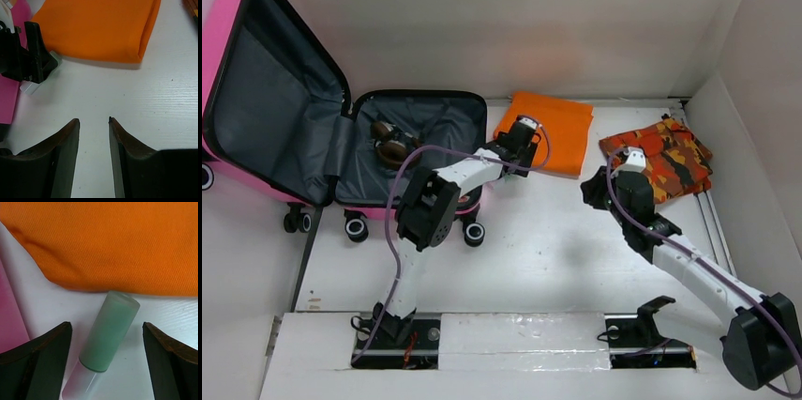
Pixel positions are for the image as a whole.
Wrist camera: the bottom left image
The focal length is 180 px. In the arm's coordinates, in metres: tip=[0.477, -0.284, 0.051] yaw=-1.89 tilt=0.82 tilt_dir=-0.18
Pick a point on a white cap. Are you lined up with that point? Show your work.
White cap: pixel (79, 386)
Spot straight below the gripper: (107, 325)
Offset right in the image ≈ -0.028 m
Offset up in the image ≈ -0.059 m
Image right, in the arm's axes = (cos(yaw), sin(yaw)) = (cos(-1.89), sin(-1.89)) = (-0.314, -0.949)
Image up, in the arm's axes = (-sin(yaw), cos(yaw)) = (0.949, -0.314)
Move = offset right × image right + offset up × image up = -0.028 × (-0.314, -0.949) + (-0.059) × (0.949, -0.314) = (-0.047, 0.045) m
Target = tip + move = (0.477, -0.284) + (-0.047, 0.045) = (0.430, -0.239) m
Length of the move = √((-0.047)² + 0.045²) = 0.065 m
Lined up (within 0.02 m)? 0.065 ≥ 0.02, so no
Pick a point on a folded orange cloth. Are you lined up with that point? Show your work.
Folded orange cloth: pixel (139, 241)
Spot straight below the gripper: (107, 325)
Offset right in the image ≈ 0.026 m
Offset up in the image ≈ 0.067 m
Image right, in the arm's axes = (cos(yaw), sin(yaw)) = (cos(-1.89), sin(-1.89)) = (-0.314, -0.949)
Image up, in the arm's axes = (-sin(yaw), cos(yaw)) = (0.949, -0.314)
Move = offset right × image right + offset up × image up = 0.026 × (-0.314, -0.949) + 0.067 × (0.949, -0.314) = (0.055, -0.046) m
Target = tip + move = (0.477, -0.284) + (0.055, -0.046) = (0.532, -0.330) m
Length of the move = √(0.055² + (-0.046)²) = 0.072 m
Lined up (within 0.02 m)? 0.072 ≥ 0.02, so no
